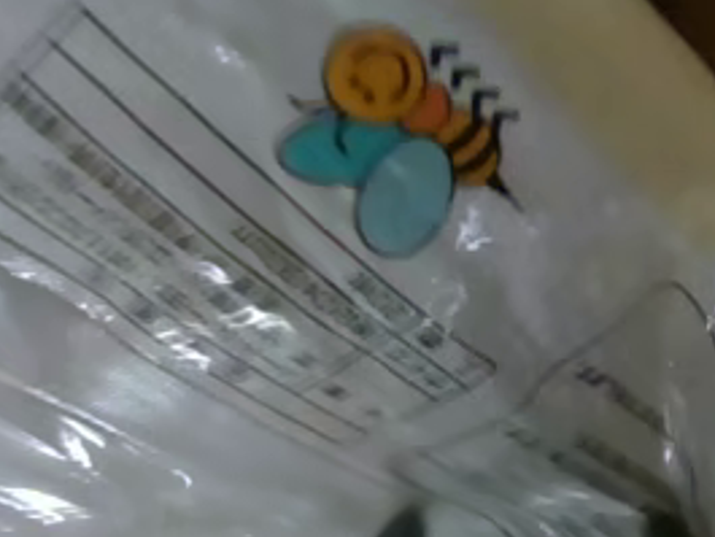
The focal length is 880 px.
| the surface at (238, 319) to the surface at (433, 300) dist (cm) | 2.0 |
| the surface at (338, 341) depth (cm) | 8.8 |
| viewer distance to the surface at (557, 335) (cm) | 8.2 |
